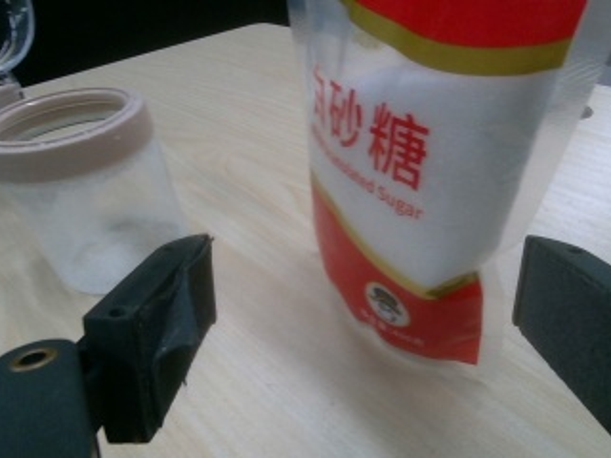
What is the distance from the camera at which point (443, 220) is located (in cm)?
12.4

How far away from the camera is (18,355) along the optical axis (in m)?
0.06

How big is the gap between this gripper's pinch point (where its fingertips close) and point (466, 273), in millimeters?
48

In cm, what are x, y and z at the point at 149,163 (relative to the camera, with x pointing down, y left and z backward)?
(-3.4, 8.0, -21.8)

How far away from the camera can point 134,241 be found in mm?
225

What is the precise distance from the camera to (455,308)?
0.15 metres

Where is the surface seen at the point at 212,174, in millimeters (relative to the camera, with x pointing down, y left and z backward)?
(-43, 73, -335)

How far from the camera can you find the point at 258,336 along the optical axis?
0.20 meters

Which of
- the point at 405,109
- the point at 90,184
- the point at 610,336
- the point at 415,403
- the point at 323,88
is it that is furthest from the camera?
the point at 90,184

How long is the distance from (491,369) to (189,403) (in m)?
0.13

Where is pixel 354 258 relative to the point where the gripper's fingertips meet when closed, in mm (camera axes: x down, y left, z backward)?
(6, -6, -58)

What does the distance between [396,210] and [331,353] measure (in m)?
0.09

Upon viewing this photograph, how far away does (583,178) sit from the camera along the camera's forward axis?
0.28m

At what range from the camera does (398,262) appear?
14.7 cm

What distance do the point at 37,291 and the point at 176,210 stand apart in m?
0.09

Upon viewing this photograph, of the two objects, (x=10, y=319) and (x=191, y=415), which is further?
(x=10, y=319)

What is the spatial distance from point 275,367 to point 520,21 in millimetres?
162

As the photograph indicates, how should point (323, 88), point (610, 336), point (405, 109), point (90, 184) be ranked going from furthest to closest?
1. point (90, 184)
2. point (323, 88)
3. point (405, 109)
4. point (610, 336)

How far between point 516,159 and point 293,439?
0.433 ft

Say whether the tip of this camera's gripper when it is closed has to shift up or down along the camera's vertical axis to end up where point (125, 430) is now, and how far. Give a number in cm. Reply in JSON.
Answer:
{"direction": "down", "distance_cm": 2.6}

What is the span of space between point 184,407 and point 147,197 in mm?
106

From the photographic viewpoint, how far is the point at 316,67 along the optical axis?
0.480 ft

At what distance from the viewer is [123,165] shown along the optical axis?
0.20 meters

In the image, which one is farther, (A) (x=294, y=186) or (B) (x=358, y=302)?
(A) (x=294, y=186)

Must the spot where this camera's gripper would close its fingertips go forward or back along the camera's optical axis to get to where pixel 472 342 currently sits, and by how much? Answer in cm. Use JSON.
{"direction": "forward", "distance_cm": 4.9}

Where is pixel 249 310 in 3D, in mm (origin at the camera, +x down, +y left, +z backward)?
(43, 29, -220)

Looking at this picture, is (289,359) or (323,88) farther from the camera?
(289,359)
